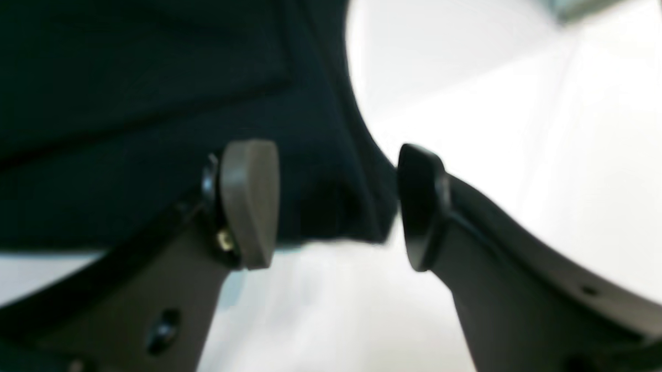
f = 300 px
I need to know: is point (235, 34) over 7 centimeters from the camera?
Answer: yep
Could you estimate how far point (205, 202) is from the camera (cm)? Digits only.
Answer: 8
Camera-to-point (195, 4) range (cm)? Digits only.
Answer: 15
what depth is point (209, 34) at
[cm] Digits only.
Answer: 15
